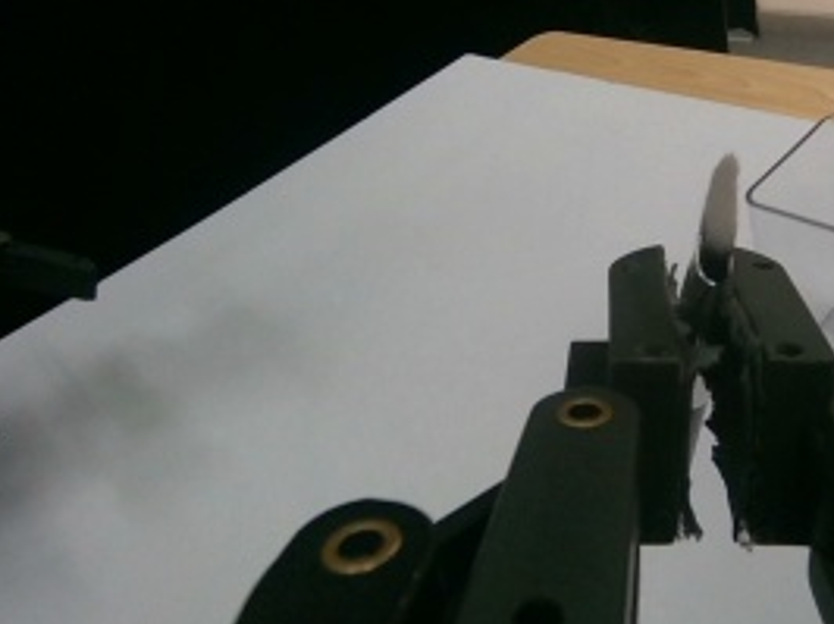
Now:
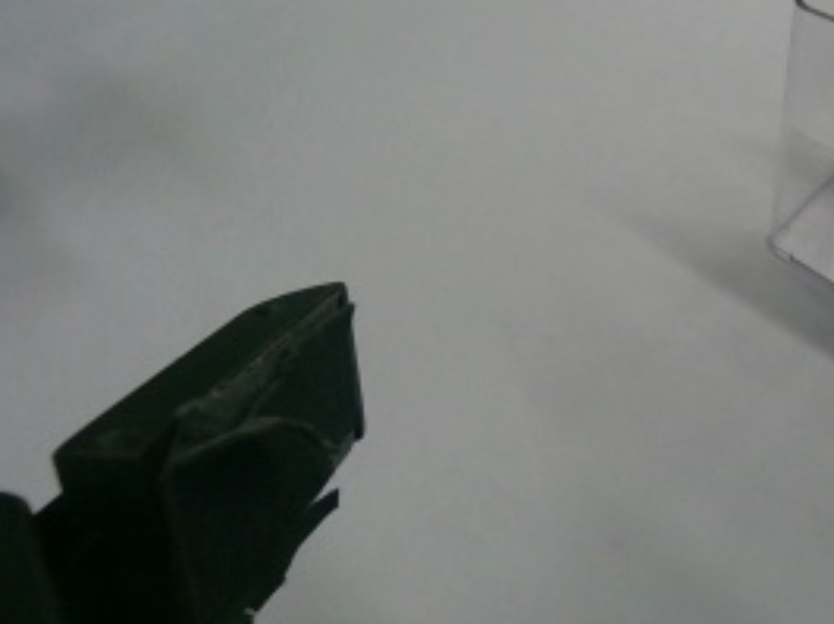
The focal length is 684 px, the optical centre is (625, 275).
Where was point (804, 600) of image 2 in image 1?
out of view
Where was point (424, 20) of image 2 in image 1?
[482, 226]
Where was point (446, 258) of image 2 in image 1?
[511, 423]
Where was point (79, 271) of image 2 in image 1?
[220, 464]
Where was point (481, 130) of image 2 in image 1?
[532, 311]
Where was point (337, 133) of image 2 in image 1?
[417, 327]
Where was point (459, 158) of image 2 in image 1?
[516, 337]
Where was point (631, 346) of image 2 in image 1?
hidden
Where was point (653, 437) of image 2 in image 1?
[693, 559]
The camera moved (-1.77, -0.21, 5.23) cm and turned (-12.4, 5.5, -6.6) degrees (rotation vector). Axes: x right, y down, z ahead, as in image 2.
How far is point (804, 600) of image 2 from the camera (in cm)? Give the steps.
In image 1: out of view, so can't triangulate
Depth by eye ≈ 18.4 cm
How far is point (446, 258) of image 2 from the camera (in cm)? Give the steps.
In image 1: (511, 423)
Lens distortion: small
Without the rotation = (511, 423) rotated by (12.4, -5.5, 6.6) degrees = (437, 257)
Shift in x = 437 - 446 = -9 px, too small to triangulate
Depth by eye ≈ 26.5 cm
